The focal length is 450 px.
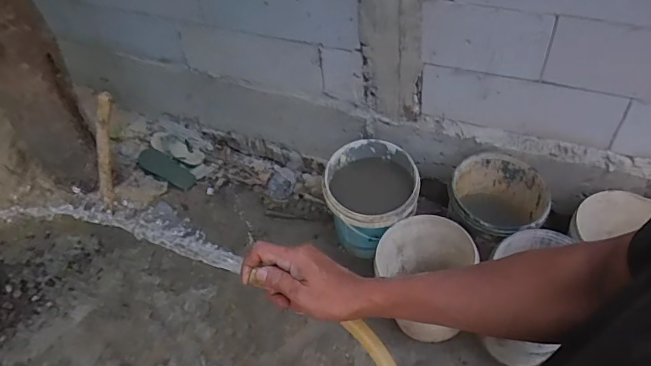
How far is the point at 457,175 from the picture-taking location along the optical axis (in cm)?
139.2

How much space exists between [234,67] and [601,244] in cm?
147.5

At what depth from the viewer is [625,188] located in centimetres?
127.6

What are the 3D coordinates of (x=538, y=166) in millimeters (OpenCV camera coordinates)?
(689, -55, 1389)

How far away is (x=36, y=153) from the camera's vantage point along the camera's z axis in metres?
1.662

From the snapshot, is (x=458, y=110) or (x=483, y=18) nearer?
(x=483, y=18)

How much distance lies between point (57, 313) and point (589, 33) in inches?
68.51

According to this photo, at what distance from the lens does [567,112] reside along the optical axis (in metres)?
1.275

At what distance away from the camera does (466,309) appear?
1.422ft

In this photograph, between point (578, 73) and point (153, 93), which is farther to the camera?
point (153, 93)

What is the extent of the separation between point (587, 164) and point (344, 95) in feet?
2.669

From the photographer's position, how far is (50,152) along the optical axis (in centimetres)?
166.0

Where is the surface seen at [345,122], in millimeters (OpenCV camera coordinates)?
(76, -213, 1593)

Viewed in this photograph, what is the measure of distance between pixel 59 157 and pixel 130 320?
0.657m

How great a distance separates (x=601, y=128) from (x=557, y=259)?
1.071m

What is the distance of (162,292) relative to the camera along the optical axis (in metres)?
1.567

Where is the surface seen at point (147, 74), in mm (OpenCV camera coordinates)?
(-720, -442, 1938)

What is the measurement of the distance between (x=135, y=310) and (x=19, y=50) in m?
0.833

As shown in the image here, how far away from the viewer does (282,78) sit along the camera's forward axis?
62.85 inches

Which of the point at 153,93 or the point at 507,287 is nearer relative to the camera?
the point at 507,287

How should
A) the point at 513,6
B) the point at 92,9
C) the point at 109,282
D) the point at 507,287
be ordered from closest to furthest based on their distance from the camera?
the point at 507,287 < the point at 513,6 < the point at 109,282 < the point at 92,9

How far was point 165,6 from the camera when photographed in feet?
5.306

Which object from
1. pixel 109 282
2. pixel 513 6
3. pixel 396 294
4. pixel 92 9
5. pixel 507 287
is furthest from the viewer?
pixel 92 9
